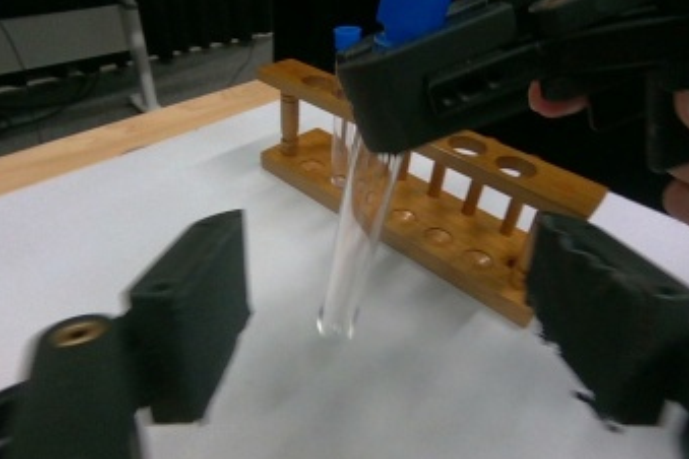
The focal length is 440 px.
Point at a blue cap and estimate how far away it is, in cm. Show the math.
Position in the image: (415, 1)
Edges: (377, 14), (446, 14)
Apparent size = 446 − 377 = 69 px
True size ≈ 1.6 cm
Distance from the camera = focal length × true size / apparent size = 440 × 1.6 / 69 = 10.2 cm
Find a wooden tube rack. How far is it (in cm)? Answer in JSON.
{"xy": [468, 242], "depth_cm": 29.7}
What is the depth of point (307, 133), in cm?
39.4
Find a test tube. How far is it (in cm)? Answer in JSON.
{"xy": [372, 169], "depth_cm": 11.7}
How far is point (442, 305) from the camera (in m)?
0.271
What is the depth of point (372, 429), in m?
0.209
